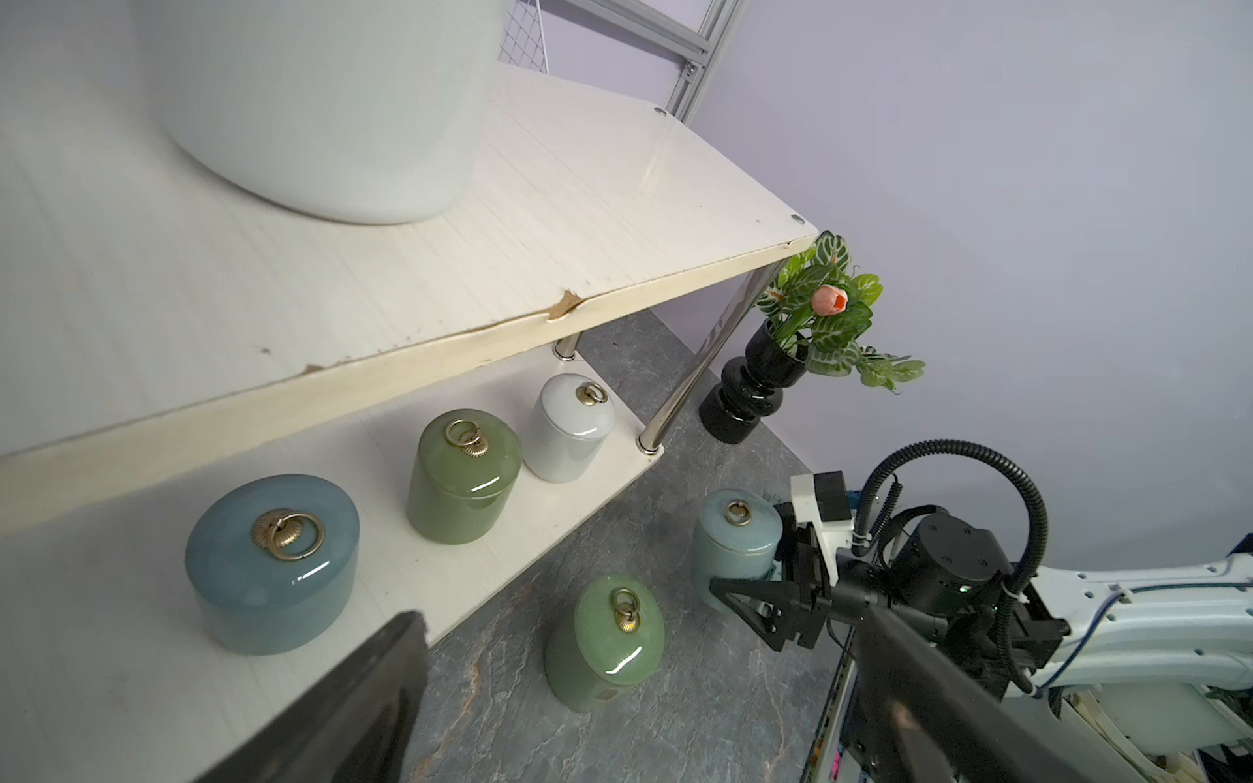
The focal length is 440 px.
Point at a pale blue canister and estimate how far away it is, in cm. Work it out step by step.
Position in the image: (736, 542)
Endpoints: (694, 542), (774, 559)
Size in pixels = sqrt((774 - 694)^2 + (559 - 542)^2) = 82 px
Physical size ≈ 7.2 cm
Depth = focal length * physical size / size in pixels = 440 * 7.2 / 82 = 38.6 cm
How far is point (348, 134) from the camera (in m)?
0.10
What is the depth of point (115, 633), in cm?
24.5
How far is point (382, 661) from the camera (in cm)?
8.5
